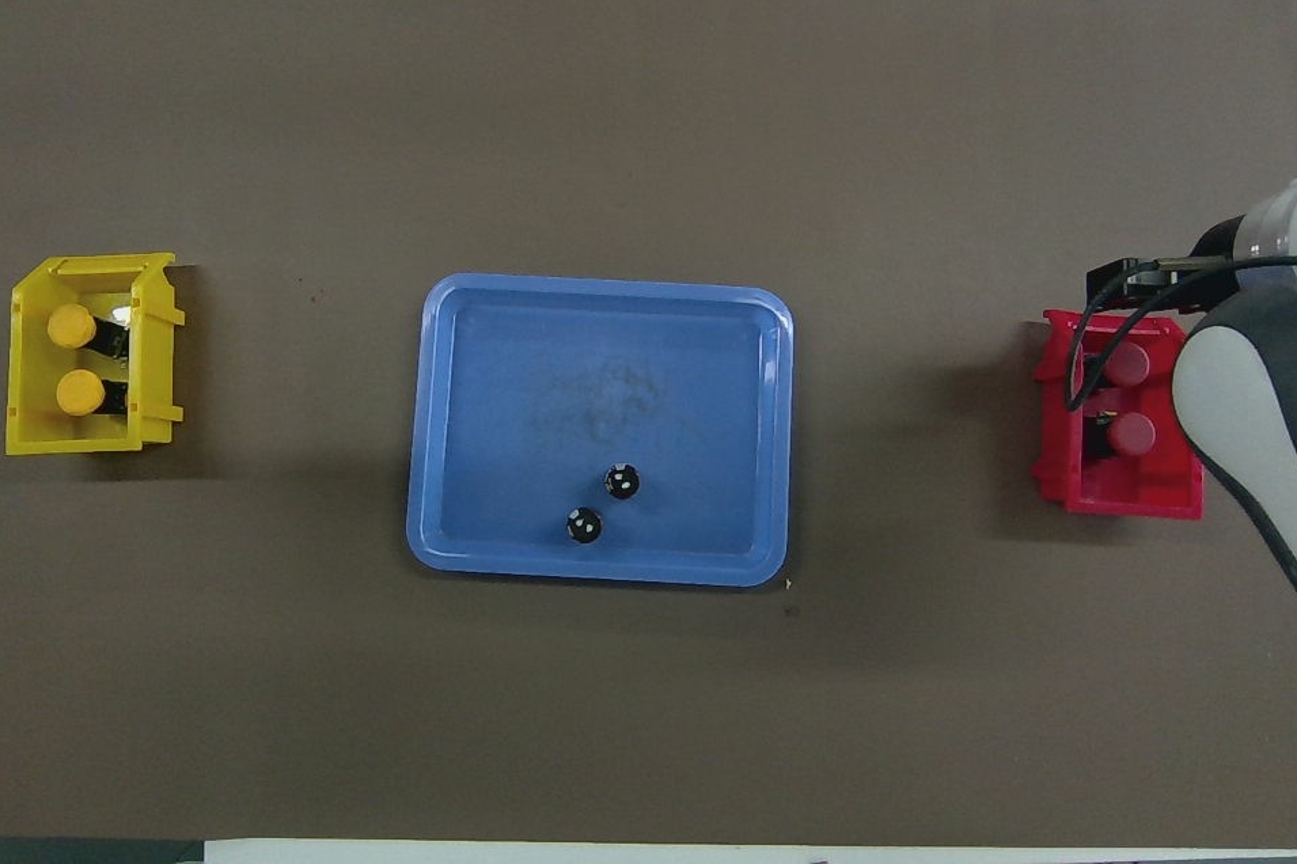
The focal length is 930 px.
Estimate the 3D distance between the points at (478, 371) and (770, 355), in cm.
26.7
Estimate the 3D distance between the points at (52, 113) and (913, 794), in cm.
100.9
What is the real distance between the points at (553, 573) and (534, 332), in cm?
22.0
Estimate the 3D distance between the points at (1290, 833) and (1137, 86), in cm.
68.4
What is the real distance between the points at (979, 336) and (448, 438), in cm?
49.7
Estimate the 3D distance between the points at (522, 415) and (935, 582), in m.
0.403
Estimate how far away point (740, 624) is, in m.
0.836
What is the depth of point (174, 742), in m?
0.812
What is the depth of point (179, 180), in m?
0.878
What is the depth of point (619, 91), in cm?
88.9
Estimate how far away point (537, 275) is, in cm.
86.4
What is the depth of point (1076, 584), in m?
0.838
